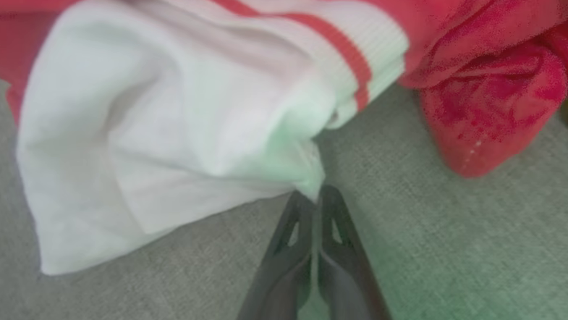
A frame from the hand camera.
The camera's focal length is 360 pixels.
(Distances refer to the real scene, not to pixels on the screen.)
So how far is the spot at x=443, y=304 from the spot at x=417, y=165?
approximately 3.9 cm

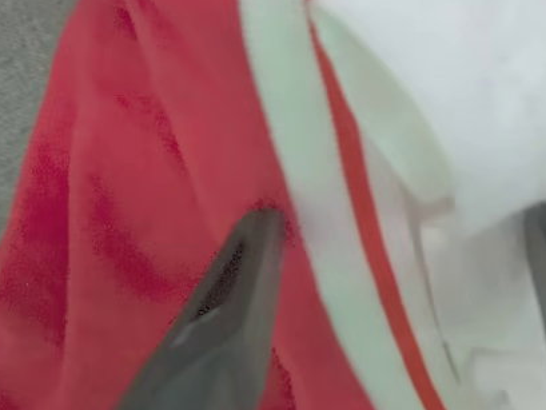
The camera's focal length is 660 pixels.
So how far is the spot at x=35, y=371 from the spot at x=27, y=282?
approximately 1.8 cm

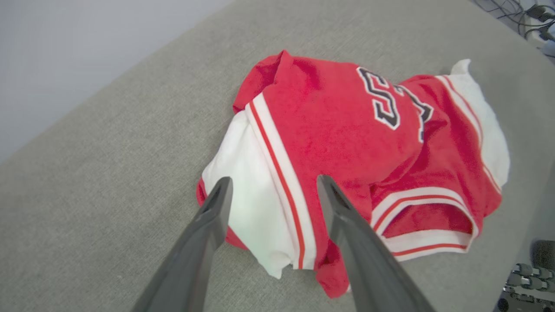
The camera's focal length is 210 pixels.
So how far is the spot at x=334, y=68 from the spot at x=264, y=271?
approximately 18.8 cm

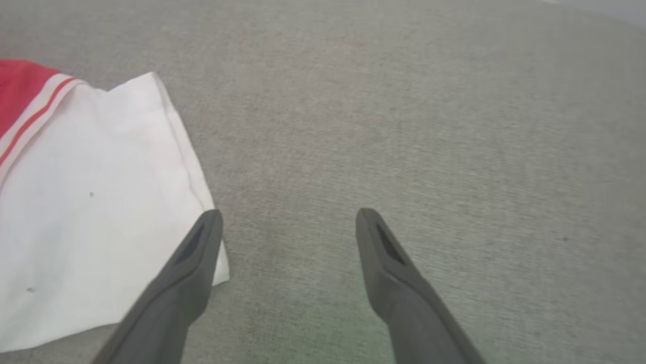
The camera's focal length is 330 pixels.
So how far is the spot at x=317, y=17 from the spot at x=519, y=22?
approximately 17.1 cm

